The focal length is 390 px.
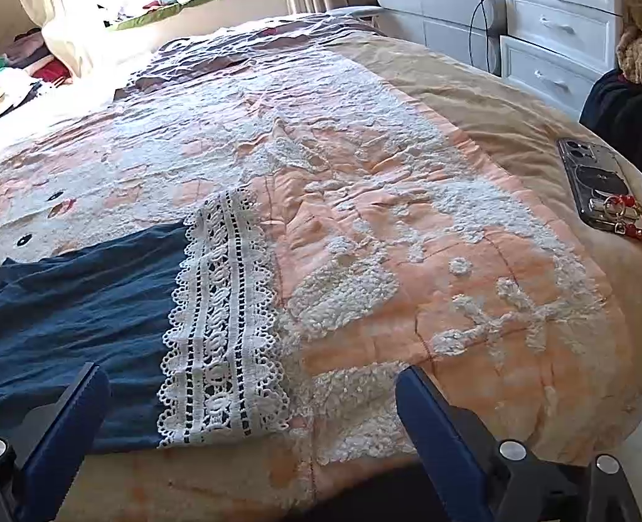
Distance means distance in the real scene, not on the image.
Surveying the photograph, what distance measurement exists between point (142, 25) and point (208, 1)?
0.527m

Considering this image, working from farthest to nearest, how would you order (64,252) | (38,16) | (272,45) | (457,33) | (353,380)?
(38,16) > (457,33) > (272,45) > (64,252) > (353,380)

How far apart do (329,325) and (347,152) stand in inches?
9.09

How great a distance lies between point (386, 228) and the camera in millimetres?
287

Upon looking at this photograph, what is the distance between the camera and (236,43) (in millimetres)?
1053

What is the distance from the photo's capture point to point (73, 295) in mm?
267

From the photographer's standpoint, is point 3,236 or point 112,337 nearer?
point 112,337

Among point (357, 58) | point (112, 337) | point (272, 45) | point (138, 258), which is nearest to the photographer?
point (112, 337)

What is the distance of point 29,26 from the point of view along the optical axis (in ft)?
6.009

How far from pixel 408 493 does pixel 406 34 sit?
2.184 m

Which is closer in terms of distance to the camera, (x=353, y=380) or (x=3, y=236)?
(x=353, y=380)

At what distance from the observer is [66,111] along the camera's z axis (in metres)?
0.972

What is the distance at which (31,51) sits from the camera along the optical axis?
1.766 m

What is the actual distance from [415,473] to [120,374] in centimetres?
17.4

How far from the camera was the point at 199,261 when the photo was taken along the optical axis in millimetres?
265

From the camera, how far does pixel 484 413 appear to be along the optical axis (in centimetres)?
18.6

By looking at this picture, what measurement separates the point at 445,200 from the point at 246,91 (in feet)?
1.523

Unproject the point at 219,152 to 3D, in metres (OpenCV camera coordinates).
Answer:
(-0.124, -0.136, 0.456)

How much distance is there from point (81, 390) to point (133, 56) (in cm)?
303.3

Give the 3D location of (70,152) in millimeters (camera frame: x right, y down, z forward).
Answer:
(-481, -218, 618)

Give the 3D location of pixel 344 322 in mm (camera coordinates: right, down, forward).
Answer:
(14, 35, 221)

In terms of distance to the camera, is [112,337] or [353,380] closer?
[353,380]

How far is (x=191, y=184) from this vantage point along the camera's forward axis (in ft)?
1.324
